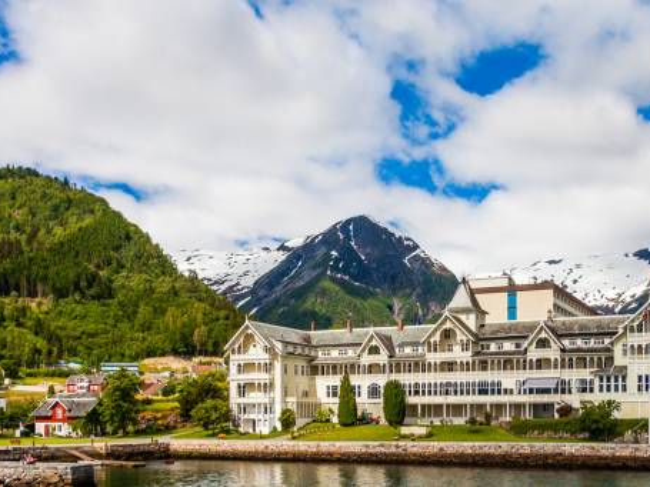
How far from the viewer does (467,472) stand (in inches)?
2882

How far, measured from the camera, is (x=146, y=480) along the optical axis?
71.3 meters

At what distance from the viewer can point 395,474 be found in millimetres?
72131

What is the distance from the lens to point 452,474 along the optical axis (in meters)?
71.3

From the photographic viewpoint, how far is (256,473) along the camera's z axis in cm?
7526

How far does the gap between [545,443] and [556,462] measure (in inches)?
148

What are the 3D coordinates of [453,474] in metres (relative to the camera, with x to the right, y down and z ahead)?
(10.06, 18.07, 71.26)

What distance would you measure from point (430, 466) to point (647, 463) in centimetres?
1766

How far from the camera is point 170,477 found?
7263cm

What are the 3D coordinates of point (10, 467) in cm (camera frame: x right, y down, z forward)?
(-2369, 1689, 6869)

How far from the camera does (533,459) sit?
76755 mm

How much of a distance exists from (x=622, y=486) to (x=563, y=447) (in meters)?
14.6

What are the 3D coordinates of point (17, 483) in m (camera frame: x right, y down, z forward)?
(-22.56, 17.61, 66.94)

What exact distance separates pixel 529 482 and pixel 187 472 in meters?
28.8

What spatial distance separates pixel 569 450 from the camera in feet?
250

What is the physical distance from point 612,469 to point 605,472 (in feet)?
6.83

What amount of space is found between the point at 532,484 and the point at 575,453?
13721 mm

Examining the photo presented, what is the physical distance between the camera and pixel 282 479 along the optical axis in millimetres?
70693
